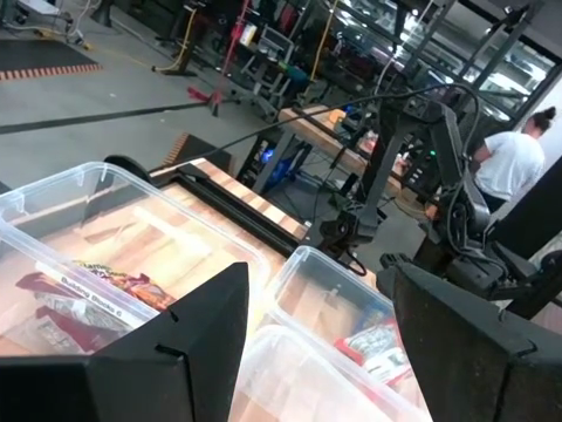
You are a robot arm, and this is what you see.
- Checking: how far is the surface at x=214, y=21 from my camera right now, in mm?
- 4373 mm
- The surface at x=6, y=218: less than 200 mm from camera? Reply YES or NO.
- NO
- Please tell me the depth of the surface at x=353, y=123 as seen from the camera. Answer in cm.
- 199.3 cm
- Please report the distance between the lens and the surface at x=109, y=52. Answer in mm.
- 3946 mm
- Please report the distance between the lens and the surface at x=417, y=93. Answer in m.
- 0.683 m
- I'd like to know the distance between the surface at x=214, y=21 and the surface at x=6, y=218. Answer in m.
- 4.614 m
